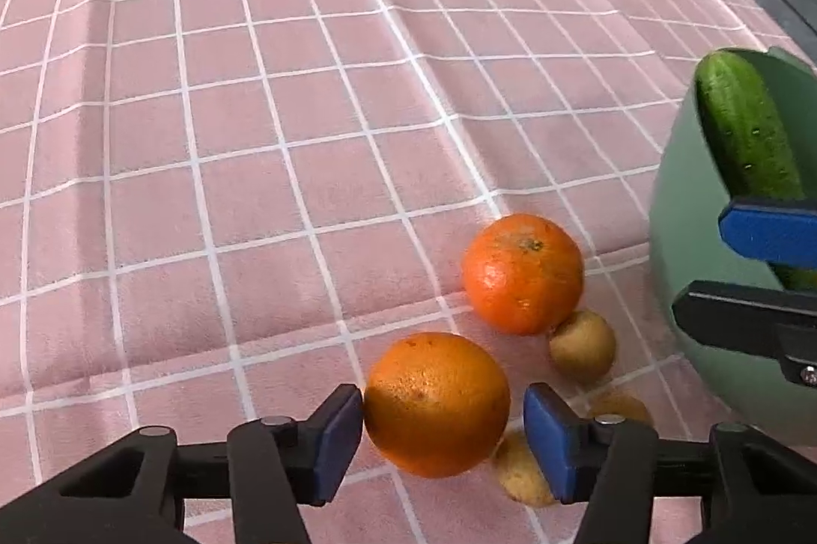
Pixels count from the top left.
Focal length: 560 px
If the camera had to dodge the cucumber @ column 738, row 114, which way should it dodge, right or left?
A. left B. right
A
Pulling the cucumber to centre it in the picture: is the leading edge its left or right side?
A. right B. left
B
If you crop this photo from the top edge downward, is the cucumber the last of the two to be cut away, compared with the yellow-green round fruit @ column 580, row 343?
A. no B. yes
A
